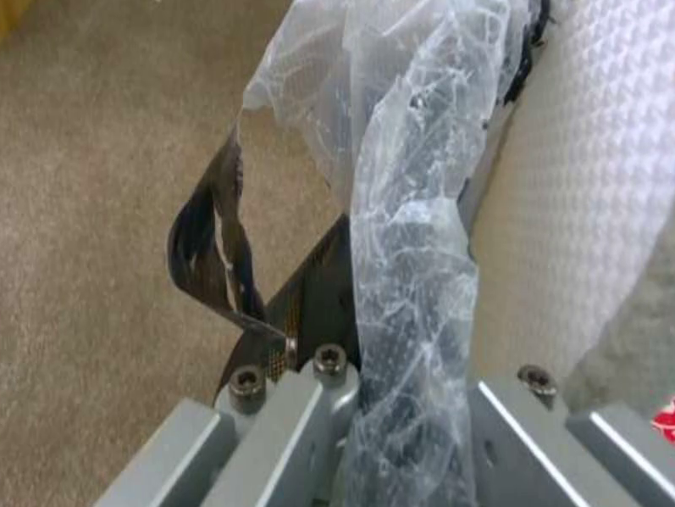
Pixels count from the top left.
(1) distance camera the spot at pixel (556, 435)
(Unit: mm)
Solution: around 79 mm
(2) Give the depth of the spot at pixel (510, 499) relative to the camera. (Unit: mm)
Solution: around 83 mm
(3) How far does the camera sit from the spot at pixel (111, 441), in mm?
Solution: around 393 mm
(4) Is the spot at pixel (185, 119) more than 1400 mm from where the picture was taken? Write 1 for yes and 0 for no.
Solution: 0
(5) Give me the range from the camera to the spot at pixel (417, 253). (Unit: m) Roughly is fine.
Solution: around 0.11 m
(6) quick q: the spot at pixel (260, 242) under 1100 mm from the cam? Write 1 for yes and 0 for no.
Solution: 1
